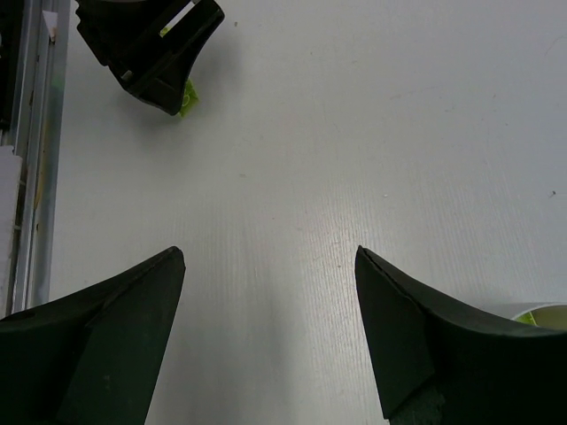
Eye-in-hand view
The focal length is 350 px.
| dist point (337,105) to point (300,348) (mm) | 263 |
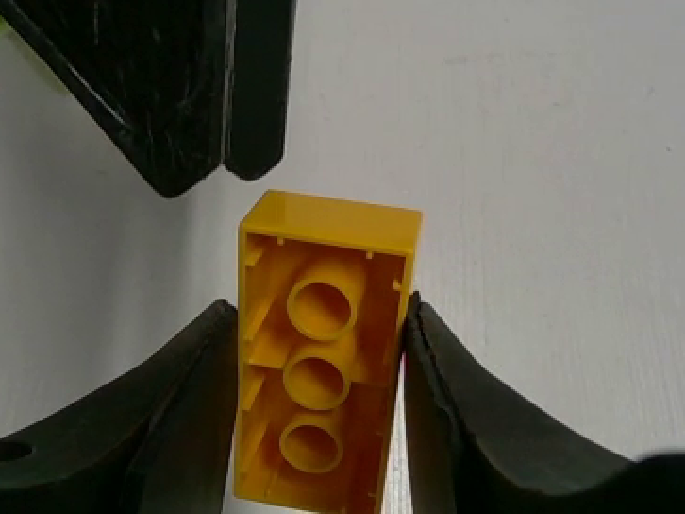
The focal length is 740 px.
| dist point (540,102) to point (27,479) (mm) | 379 |
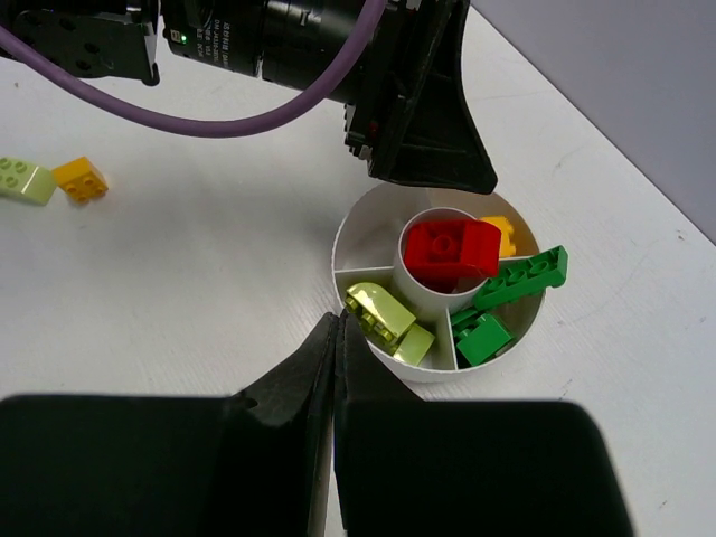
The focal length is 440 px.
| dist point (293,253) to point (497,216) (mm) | 182 |
